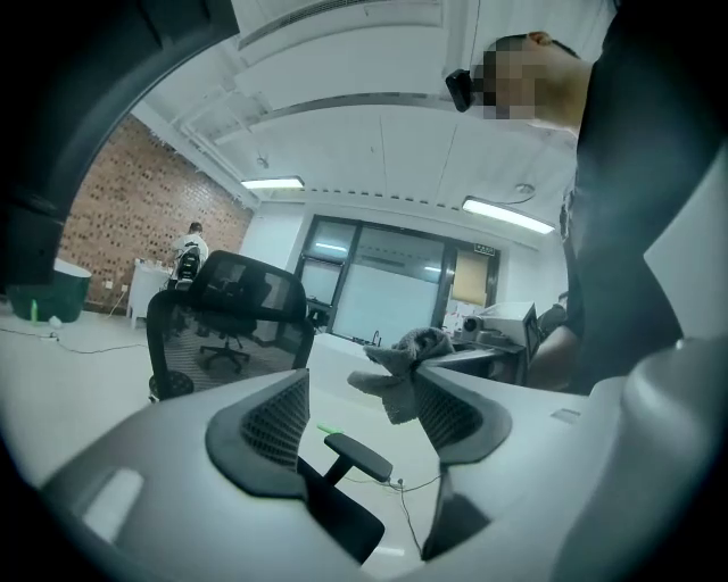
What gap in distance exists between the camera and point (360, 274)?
311.2cm

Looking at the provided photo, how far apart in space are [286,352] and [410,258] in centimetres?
279.3

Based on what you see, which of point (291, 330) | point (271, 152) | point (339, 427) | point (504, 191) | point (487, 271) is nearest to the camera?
point (291, 330)

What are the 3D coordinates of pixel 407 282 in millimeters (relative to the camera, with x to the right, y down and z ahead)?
(762, -81, 2930)

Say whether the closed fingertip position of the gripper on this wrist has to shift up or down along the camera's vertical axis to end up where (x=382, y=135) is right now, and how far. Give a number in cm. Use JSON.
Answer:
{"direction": "up", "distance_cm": 177.7}

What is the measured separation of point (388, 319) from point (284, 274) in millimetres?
2467

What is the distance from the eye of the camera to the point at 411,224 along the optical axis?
2.902 meters

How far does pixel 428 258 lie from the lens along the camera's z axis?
295.4 centimetres

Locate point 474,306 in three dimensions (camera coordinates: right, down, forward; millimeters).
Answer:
(1885, 328, 2619)

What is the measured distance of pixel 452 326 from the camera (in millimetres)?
2632

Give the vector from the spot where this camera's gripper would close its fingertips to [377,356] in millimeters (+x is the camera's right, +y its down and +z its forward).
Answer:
(4, 8, 35)

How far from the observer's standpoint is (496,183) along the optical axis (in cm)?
166.2

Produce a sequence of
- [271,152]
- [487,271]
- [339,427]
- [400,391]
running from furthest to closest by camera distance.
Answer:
[487,271] → [271,152] → [339,427] → [400,391]

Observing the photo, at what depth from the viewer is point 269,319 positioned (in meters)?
0.534

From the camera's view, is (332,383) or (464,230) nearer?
(332,383)

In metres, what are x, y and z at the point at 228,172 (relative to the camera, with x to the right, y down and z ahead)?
(-2.528, -2.146, 2.341)

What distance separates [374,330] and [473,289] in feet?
6.084

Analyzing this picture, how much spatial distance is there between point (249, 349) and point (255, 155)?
127.12 inches

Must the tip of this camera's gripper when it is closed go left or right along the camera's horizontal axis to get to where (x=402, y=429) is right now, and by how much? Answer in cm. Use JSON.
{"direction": "right", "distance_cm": 39.6}

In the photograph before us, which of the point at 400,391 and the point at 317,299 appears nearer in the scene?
the point at 400,391

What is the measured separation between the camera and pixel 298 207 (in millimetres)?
3202

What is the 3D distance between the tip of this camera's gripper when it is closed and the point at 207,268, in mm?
492

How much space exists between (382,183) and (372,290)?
5.821ft

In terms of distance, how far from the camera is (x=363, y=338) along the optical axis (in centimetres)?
287.6

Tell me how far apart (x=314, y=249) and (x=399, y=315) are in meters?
2.110

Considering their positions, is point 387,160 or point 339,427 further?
point 387,160

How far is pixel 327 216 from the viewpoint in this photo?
11.234 feet
